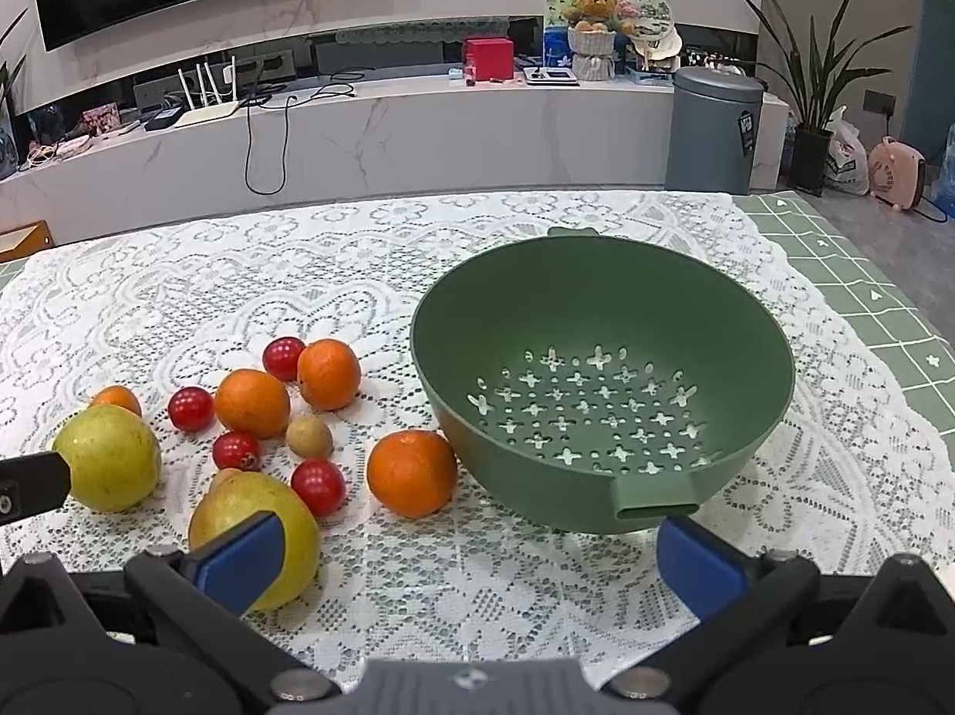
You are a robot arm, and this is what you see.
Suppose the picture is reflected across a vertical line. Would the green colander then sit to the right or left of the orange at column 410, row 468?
left
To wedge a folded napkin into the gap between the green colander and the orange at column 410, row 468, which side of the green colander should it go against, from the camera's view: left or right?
left
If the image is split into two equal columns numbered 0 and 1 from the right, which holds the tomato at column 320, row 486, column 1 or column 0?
column 1
